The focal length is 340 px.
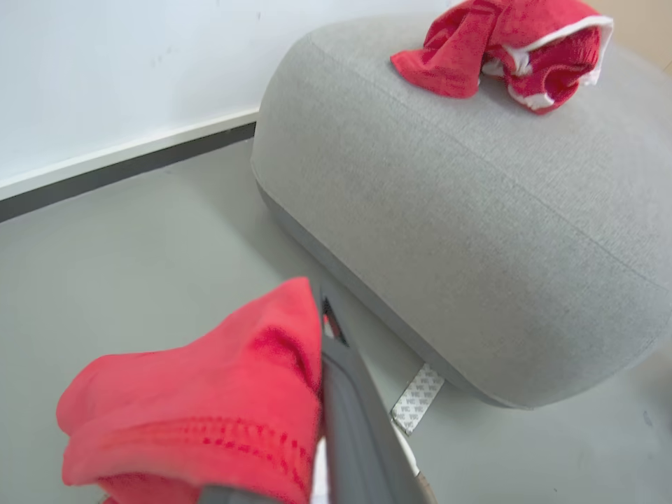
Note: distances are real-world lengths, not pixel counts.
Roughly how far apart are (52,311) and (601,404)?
3.053ft

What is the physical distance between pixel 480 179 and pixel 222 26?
50.1 centimetres

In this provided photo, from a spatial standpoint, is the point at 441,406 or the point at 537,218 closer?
the point at 537,218

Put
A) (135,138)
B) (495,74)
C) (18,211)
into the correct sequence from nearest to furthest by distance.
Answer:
1. (495,74)
2. (18,211)
3. (135,138)

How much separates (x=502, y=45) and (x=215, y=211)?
49.5 centimetres

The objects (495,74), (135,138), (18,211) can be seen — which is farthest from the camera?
(135,138)

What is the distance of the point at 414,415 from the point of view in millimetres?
514

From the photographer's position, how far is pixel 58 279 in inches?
17.76

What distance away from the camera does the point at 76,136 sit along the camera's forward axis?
489 mm

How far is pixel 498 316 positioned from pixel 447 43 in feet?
0.95

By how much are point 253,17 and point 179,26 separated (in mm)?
147

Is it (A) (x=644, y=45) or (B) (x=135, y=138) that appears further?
(A) (x=644, y=45)

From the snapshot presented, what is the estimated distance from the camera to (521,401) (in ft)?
1.43

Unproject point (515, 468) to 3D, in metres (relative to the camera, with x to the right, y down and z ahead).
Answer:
(0.274, 0.330, 0.518)

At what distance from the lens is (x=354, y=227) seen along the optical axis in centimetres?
46.0

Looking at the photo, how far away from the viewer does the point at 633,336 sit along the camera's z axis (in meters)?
0.34

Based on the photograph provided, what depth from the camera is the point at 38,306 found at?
0.42 metres

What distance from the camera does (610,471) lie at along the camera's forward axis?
0.56m

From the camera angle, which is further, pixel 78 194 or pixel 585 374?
pixel 78 194

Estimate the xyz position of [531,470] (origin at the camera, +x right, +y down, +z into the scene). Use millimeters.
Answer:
(301, 337, 524)

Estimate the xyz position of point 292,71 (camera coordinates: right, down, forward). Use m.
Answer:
(-0.056, -0.232, 0.442)

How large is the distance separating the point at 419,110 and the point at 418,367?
0.39 m

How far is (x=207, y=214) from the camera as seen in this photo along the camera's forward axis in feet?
2.03
